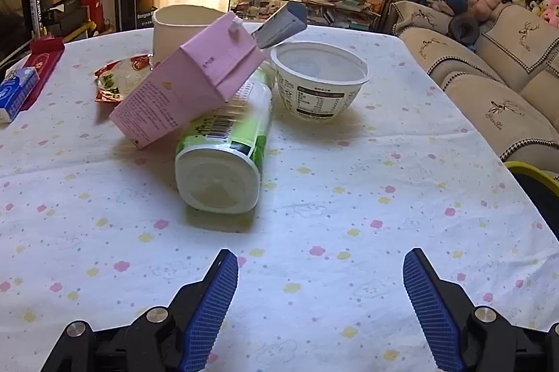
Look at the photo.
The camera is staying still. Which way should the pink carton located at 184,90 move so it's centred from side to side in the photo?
right
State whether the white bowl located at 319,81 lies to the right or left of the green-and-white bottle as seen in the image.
right
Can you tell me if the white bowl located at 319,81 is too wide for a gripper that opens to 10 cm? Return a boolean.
False
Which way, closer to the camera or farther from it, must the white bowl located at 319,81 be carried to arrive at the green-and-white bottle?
closer
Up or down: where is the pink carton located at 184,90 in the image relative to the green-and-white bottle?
up
